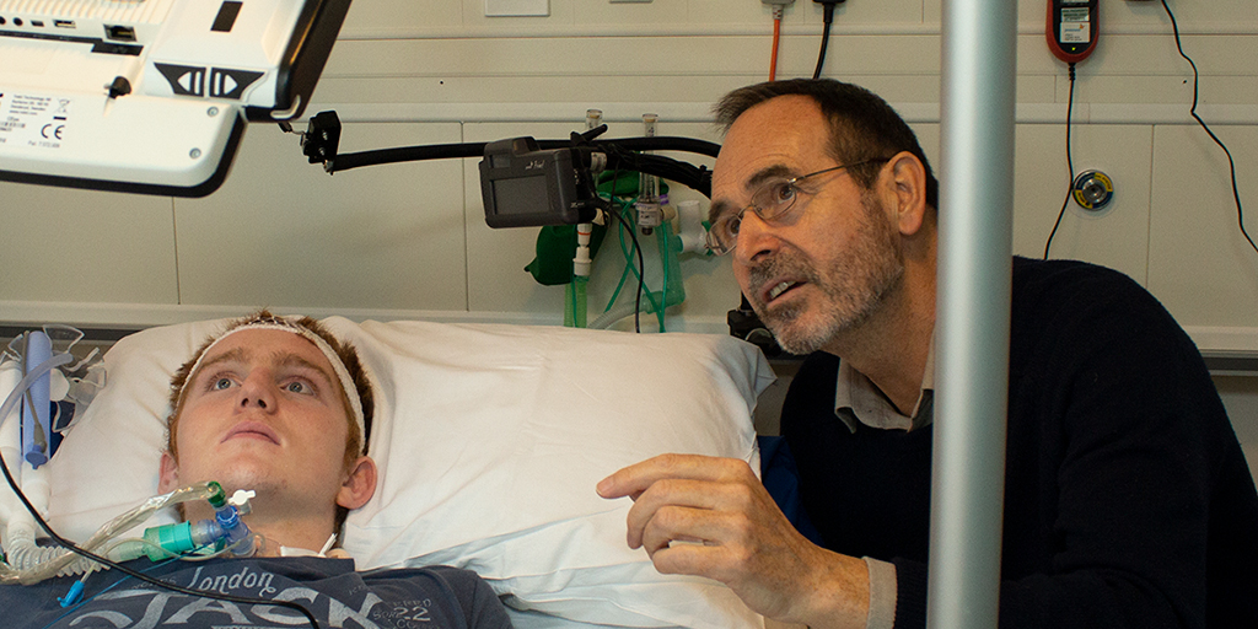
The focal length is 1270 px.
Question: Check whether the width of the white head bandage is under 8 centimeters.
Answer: No

